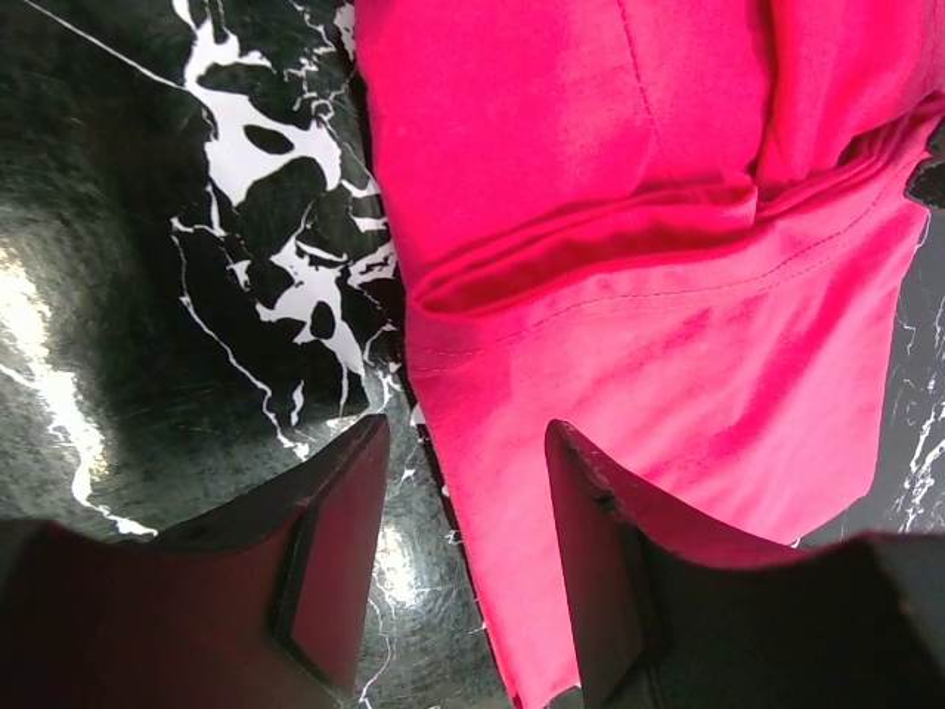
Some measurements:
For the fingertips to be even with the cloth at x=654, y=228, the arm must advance 4.7 cm.
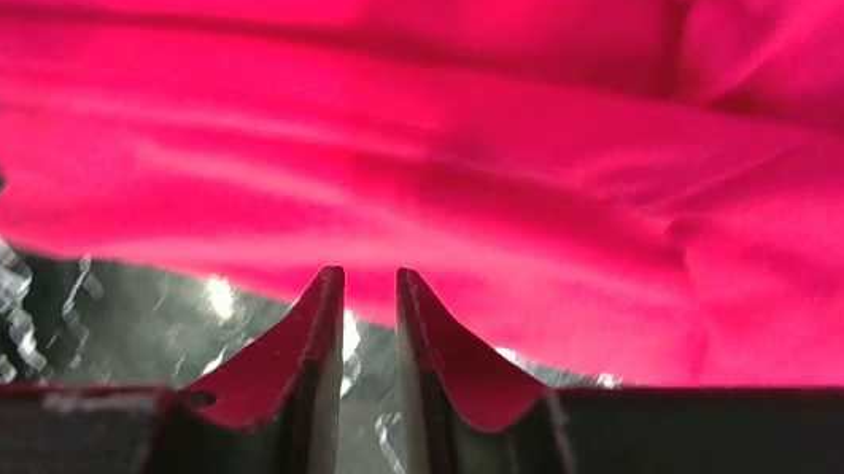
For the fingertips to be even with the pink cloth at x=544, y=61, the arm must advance 2.6 cm.
